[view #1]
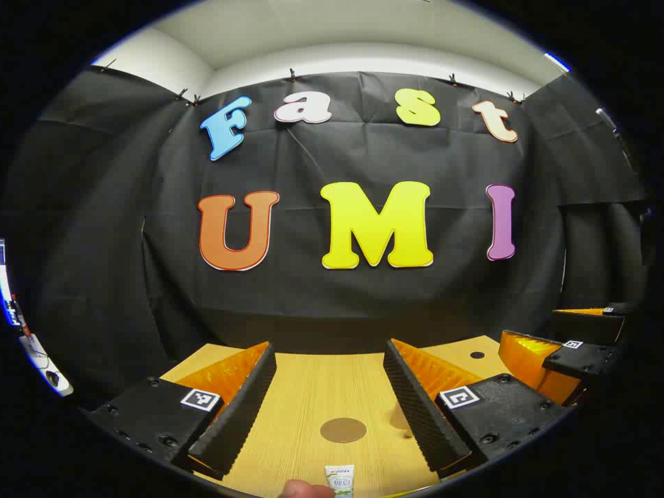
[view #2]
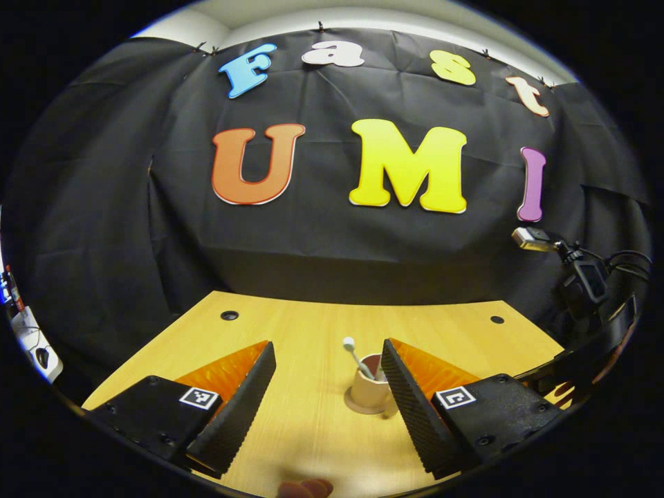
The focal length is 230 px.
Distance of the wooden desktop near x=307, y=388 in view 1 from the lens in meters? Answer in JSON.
{"estimate_m": 0.433}

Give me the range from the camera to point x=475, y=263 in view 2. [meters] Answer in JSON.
{"estimate_m": 0.589}

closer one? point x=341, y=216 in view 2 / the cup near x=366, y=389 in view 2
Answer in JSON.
{"estimate": "cup near x=366, y=389 in view 2"}

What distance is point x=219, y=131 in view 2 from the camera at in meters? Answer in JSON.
{"estimate_m": 0.551}

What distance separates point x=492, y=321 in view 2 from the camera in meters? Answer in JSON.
{"estimate_m": 0.494}

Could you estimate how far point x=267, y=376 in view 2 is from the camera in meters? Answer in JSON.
{"estimate_m": 0.114}

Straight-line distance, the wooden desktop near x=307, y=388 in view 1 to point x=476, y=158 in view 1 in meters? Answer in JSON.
{"estimate_m": 0.978}

